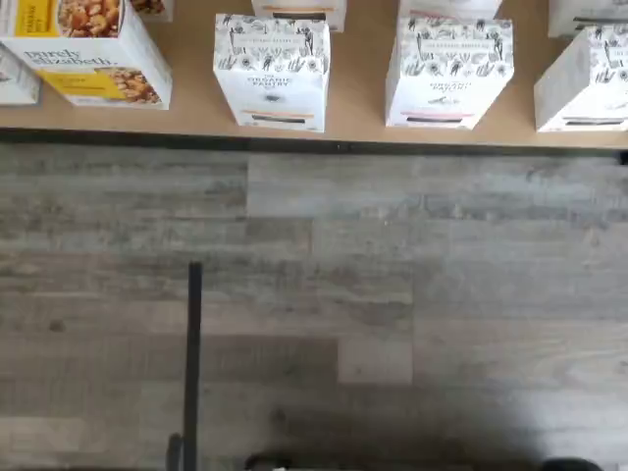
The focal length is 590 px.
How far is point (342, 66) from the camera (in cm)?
82.8
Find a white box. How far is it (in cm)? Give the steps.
Position in the image: (271, 63)
Edge pixels: (214, 69), (328, 77)
Apparent size = √((328 - 214)² + (77 - 69)²) = 114 px
Actual size ≈ 12.2 cm
Depth = focal length × actual size / apparent size = 590 × 12.2 / 114 = 63.1 cm
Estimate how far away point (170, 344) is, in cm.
85.2
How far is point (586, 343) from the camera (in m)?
0.843
